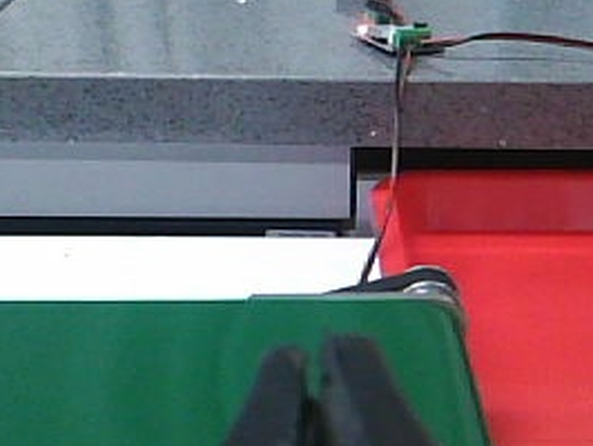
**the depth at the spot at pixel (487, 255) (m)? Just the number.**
0.590

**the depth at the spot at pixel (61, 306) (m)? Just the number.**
0.401

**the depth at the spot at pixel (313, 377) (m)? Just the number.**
0.108

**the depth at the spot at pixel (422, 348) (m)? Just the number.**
0.377

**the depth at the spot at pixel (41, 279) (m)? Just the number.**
0.573

